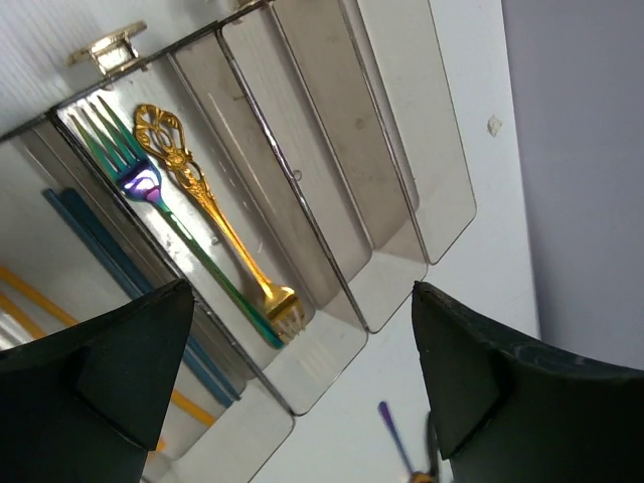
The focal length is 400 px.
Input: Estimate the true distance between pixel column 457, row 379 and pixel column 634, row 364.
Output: About 70.7 cm
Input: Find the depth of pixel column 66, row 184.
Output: About 20.1 cm
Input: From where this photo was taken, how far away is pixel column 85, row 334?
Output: About 9.1 cm
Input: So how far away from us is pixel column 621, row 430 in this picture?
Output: About 5.1 cm
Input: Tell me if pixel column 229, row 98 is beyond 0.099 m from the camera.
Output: Yes
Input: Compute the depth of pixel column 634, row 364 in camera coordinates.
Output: About 61.2 cm
